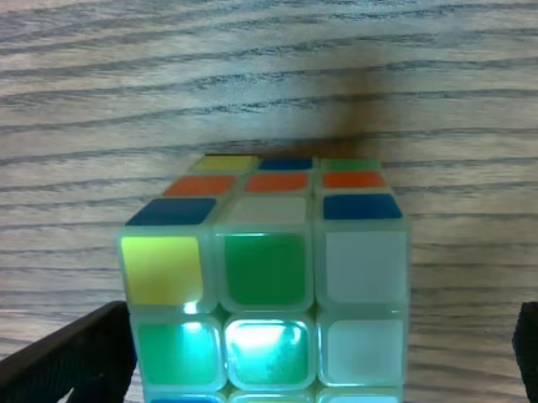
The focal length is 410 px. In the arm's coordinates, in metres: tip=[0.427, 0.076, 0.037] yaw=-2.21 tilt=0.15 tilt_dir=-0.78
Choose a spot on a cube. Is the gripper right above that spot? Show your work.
Cube: pixel (270, 339)
Where the gripper would land: (320, 325)
Error right in the image ≈ -0.010 m
Error up in the image ≈ 0.005 m (as if seen from straight overhead; perspective puts the point's pixel below the landing spot)
Image right, in the arm's axes = (cos(yaw), sin(yaw)) = (cos(-2.21), sin(-2.21)) = (-0.597, -0.803)
Image up, in the arm's axes = (-sin(yaw), cos(yaw)) = (0.803, -0.597)
Move = error right · image right + error up · image up = -0.010 · (-0.597, -0.803) + 0.005 · (0.803, -0.597) = (0.010, 0.005) m
Goal = tip + move = (0.427, 0.076) + (0.010, 0.005) = (0.437, 0.081) m
Length of the move = √(0.010² + 0.005²) = 0.011 m
Lined up (within 0.02 m)? 0.011 < 0.02, so yes
